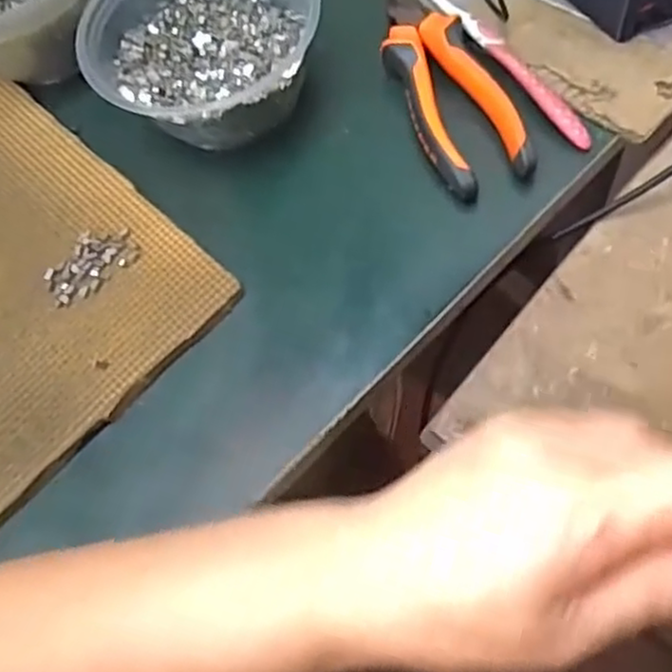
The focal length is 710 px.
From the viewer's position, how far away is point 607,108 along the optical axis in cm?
38.9

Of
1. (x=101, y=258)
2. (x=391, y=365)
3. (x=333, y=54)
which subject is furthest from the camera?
(x=333, y=54)

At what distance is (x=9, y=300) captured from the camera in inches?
16.07

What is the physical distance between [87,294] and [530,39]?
0.979ft

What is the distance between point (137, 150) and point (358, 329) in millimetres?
185

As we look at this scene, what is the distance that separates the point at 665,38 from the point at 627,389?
8.55 inches

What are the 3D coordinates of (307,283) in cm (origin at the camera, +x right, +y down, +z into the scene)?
(-1.5, -2.9, 38.8)

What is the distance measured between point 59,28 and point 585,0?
0.32 metres

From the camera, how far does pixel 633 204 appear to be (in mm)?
393

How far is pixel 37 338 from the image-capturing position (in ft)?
1.30

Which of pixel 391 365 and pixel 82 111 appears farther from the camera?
pixel 82 111

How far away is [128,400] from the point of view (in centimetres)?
37.7

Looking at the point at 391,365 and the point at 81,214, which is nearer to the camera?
the point at 391,365

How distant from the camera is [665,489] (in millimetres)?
203

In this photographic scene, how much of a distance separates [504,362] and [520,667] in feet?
0.60

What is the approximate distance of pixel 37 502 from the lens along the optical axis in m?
0.37

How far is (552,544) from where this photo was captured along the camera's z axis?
8.09 inches

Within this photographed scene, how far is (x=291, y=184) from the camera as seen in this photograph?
42.0cm

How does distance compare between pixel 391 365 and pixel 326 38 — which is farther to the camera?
pixel 326 38

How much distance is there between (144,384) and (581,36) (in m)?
0.33

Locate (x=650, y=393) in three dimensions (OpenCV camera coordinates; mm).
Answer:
(161, 29, 353)

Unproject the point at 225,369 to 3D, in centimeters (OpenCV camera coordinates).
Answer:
(-5.7, 1.7, 37.7)

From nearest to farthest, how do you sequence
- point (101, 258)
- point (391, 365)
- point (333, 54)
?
point (391, 365) → point (101, 258) → point (333, 54)
